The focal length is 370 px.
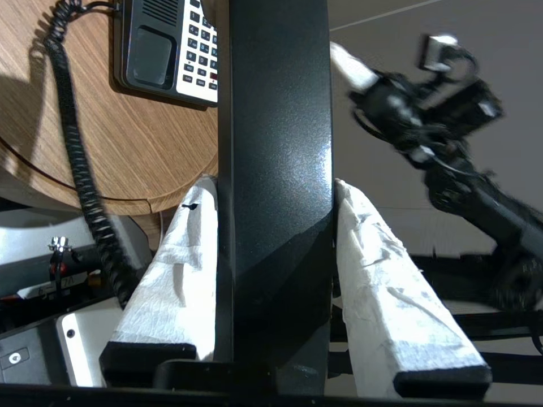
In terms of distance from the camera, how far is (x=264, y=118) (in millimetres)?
97

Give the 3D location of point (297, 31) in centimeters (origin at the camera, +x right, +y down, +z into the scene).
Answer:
(0.7, -4.6, 10.1)

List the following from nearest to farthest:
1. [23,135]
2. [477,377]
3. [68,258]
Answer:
[477,377], [23,135], [68,258]

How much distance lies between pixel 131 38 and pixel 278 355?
14.66 inches

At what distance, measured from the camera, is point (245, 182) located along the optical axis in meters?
0.10

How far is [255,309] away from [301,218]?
0.087ft

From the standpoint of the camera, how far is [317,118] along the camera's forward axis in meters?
0.10

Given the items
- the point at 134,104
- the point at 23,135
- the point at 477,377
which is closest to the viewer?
the point at 477,377

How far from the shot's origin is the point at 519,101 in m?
0.81

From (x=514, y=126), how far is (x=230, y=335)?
901mm

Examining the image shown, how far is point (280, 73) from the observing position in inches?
3.88

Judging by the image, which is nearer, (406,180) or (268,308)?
(268,308)

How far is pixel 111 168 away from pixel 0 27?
0.538 feet

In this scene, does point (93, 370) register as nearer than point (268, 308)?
No

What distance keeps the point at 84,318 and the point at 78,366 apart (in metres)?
0.06

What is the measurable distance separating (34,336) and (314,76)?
491 millimetres

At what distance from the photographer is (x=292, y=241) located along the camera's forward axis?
0.10 m

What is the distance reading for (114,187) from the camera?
416mm

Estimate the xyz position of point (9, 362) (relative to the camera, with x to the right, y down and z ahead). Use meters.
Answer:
(-0.308, 0.188, 0.411)

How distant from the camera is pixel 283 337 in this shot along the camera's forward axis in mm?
98

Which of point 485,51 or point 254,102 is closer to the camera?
point 254,102

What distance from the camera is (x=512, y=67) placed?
0.83 meters

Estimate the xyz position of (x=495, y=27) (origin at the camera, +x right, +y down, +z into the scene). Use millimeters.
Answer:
(484, -382, 850)
